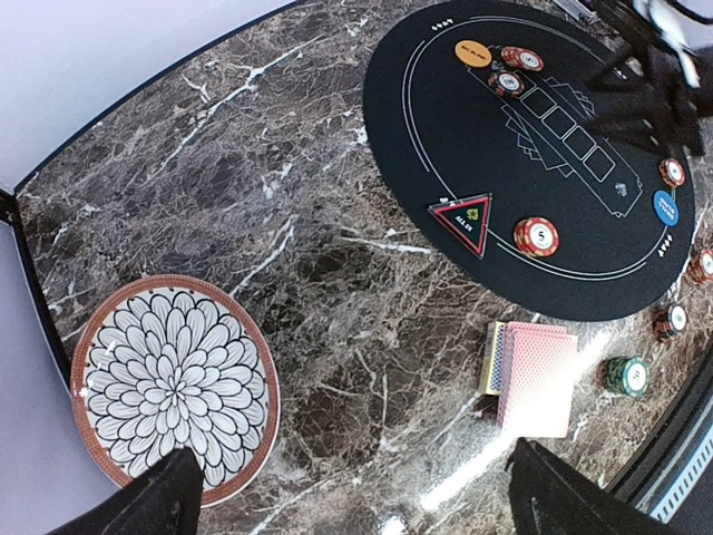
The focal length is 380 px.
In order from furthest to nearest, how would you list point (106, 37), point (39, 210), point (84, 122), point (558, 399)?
point (84, 122) > point (39, 210) > point (106, 37) > point (558, 399)

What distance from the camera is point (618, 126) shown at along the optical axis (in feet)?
0.777

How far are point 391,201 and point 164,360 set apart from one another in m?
0.264

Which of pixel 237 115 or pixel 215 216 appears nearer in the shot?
pixel 215 216

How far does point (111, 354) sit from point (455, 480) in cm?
34.0

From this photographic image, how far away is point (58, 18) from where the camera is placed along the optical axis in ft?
0.863

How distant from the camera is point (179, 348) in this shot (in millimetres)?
321

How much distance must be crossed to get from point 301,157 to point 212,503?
337 mm

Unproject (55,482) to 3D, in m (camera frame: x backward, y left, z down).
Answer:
(-0.247, 0.274, 0.200)

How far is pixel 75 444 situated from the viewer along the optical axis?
12.06 inches

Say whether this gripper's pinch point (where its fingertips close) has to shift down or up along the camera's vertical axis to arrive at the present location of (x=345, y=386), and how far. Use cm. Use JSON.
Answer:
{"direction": "down", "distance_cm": 4.8}

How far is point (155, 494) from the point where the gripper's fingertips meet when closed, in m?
0.052

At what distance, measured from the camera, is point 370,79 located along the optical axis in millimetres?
407

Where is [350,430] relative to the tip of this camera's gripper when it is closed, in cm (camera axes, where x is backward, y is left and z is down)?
(-22.1, -0.1, 8.7)

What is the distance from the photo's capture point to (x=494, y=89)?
40.7 cm

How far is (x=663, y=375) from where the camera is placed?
1.052 ft

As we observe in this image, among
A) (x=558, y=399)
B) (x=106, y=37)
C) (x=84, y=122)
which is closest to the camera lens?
(x=558, y=399)

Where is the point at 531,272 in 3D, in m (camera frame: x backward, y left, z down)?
(-0.349, -0.184, 0.003)

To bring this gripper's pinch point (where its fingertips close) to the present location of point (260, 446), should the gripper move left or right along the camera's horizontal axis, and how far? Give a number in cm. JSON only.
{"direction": "left", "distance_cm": 7.3}

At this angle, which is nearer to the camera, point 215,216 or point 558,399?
point 558,399

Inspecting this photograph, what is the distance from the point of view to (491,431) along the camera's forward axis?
31.2 centimetres

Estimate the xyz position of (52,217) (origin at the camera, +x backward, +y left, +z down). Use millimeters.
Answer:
(-363, 353, -61)

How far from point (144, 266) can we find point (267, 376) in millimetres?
174

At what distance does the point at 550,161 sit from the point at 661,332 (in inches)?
9.23

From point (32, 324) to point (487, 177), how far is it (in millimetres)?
555

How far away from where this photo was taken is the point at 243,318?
30.4 cm
